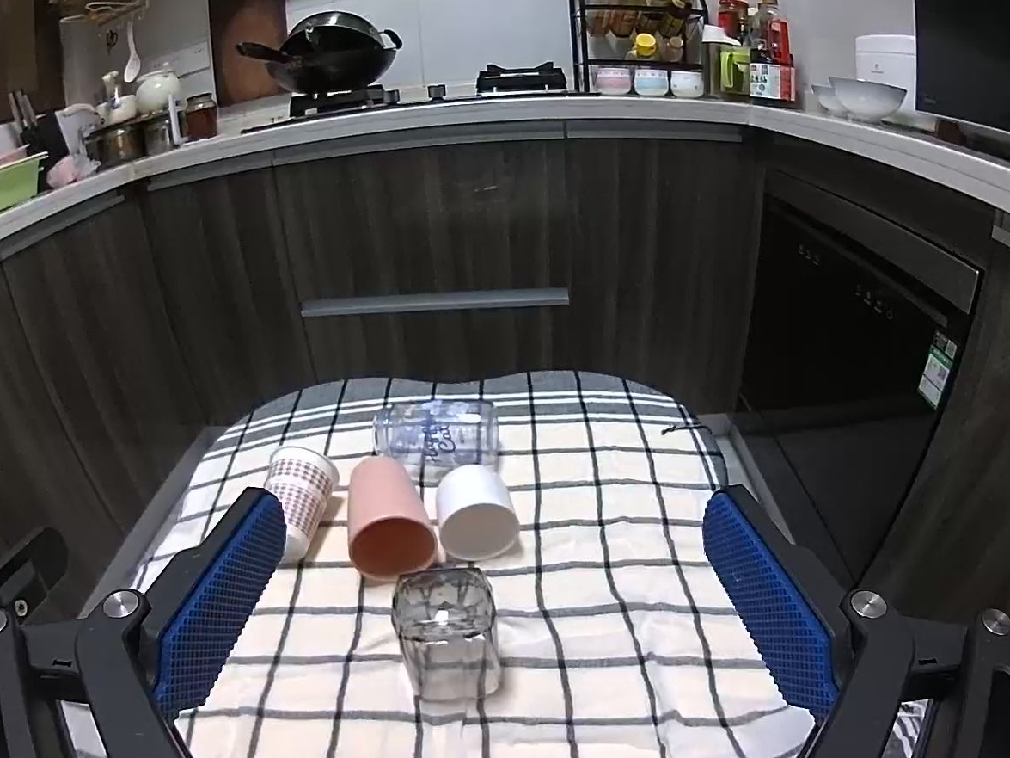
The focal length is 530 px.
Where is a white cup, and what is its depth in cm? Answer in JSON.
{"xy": [478, 526], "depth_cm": 41.8}
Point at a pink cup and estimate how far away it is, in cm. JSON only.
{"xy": [392, 541], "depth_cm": 42.9}
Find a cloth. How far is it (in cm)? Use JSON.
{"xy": [636, 736], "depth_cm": 27.3}
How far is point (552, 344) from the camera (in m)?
1.145
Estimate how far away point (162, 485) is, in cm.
109.1
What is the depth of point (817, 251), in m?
0.742
